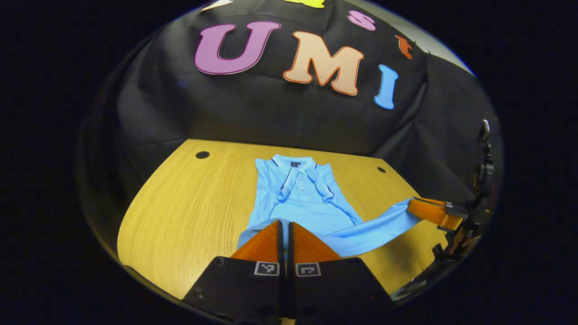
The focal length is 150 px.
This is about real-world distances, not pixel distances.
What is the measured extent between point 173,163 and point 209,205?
25.9 centimetres

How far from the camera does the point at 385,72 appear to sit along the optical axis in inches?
16.24

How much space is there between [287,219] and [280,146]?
40.5 centimetres

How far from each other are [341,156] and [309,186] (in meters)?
0.330

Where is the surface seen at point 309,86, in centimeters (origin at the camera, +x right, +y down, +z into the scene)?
(7.5, -32.9, 45.7)

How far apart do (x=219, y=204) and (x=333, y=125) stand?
544 mm

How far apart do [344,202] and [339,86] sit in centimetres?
47.7

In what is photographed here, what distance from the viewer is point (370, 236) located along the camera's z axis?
221 mm

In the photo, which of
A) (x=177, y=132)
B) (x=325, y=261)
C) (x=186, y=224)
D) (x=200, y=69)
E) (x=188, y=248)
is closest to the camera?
(x=325, y=261)

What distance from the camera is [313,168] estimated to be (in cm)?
47.3

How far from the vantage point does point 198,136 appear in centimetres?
53.4

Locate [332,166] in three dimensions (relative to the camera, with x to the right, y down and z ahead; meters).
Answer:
(0.170, 0.008, 0.550)

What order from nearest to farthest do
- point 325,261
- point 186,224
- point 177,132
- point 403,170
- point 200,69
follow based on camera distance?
1. point 325,261
2. point 186,224
3. point 200,69
4. point 177,132
5. point 403,170

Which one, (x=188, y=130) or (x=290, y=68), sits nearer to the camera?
(x=290, y=68)

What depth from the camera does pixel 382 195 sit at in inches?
16.70

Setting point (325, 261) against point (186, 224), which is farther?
point (186, 224)

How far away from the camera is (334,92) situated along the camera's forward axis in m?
0.480

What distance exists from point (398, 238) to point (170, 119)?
3.105 feet

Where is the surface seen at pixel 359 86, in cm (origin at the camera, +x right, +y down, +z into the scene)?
(29.3, -37.1, 46.5)

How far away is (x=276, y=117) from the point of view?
0.533 metres

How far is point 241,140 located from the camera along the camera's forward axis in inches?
23.00

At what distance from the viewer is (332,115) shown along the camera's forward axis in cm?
55.1

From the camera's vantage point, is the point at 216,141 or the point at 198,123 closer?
the point at 198,123
